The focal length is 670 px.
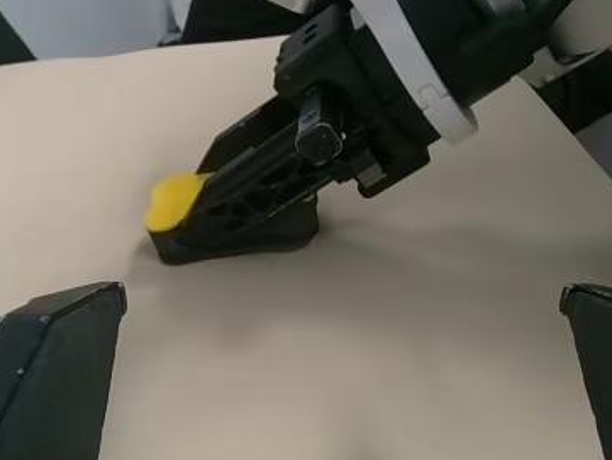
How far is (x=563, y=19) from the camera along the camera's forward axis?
0.710 ft

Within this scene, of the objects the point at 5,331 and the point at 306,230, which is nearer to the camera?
the point at 5,331

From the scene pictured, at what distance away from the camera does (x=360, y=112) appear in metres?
0.237

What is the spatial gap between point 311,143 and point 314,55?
33 millimetres

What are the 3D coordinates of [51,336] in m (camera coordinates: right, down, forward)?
(-0.028, 0.012, 0.072)

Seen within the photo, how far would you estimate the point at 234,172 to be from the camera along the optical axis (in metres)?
0.256

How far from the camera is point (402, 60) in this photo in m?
0.217

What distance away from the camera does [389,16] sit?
8.33 inches

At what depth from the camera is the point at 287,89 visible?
0.778 ft

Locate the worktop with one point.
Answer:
(428, 382)

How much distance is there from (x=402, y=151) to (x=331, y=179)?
0.091 ft

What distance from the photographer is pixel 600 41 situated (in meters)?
0.217

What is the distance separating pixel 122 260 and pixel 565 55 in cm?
19.4

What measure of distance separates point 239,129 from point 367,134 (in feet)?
0.191

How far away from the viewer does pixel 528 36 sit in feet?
0.705

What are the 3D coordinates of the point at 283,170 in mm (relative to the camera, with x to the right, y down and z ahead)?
(-8, -22, 245)

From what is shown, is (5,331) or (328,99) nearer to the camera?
(5,331)
